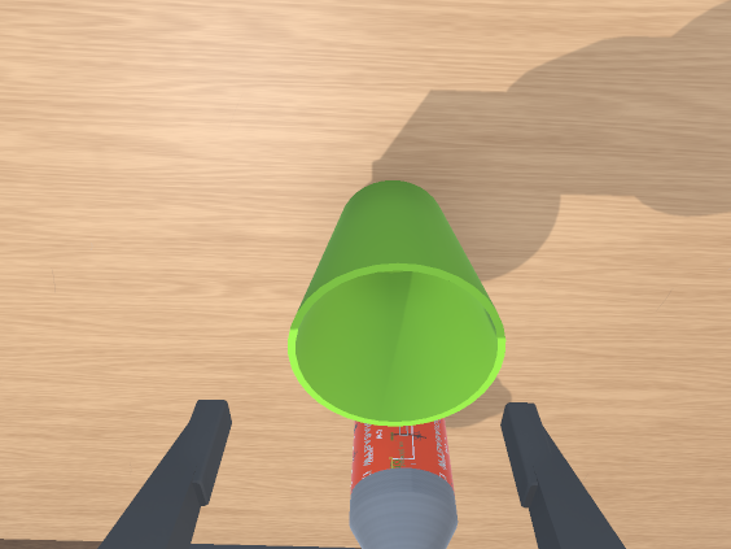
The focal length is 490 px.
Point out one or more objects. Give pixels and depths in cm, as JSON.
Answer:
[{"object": "bottle", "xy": [402, 501], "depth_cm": 24.5}, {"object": "cup", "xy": [395, 318], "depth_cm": 25.6}]

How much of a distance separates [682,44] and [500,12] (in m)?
0.08

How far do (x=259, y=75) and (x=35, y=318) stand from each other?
0.714ft

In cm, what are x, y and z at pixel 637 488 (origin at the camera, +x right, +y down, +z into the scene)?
(22.7, 17.8, 40.1)

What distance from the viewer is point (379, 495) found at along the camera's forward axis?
249 mm

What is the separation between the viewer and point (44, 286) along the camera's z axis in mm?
301

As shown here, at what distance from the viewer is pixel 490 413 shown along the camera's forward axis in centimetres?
35.4

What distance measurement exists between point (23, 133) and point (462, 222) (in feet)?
0.75

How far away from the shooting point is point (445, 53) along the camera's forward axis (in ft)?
0.73

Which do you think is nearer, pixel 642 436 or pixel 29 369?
pixel 29 369

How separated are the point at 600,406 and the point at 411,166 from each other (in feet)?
0.76

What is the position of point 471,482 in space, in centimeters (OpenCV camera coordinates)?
(8.8, 17.1, 40.1)

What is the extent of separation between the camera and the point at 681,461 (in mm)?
380

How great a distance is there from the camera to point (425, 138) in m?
0.24

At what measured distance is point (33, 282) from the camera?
300 mm

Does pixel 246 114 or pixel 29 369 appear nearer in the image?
pixel 246 114

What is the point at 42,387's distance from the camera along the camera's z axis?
0.35 meters
